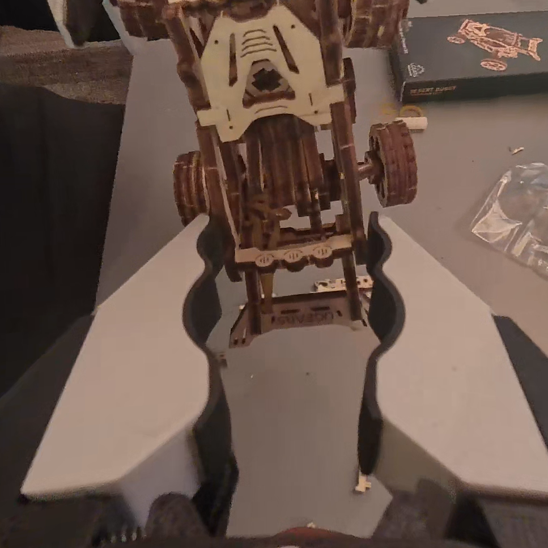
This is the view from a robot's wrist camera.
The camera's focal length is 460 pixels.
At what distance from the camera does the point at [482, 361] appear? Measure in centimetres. 8.0 centimetres
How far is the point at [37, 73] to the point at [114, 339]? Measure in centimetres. 182.3 centimetres
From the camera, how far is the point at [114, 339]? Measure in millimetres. 87 millimetres
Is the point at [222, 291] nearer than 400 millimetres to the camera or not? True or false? true
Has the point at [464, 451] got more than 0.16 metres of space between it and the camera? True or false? false
